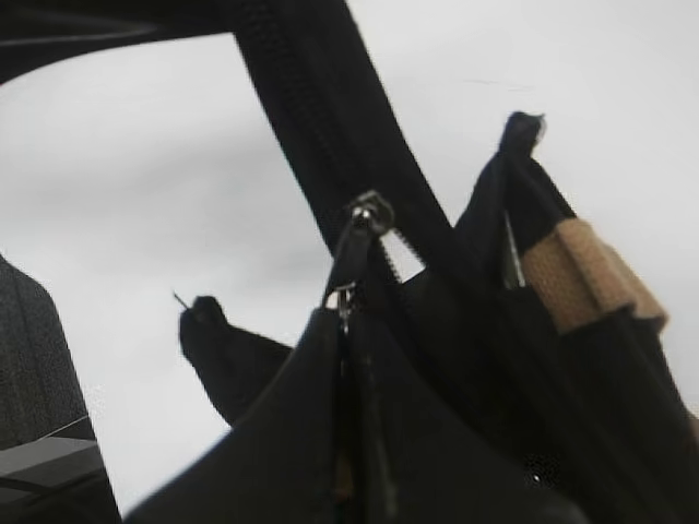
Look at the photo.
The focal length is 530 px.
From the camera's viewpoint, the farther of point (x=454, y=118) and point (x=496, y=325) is point (x=454, y=118).
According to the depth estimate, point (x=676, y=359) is 30.0 centimeters from the camera.
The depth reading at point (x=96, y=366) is 32.3 centimeters.
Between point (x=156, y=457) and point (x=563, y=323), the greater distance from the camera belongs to point (x=156, y=457).
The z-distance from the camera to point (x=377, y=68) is 38.4 centimeters.
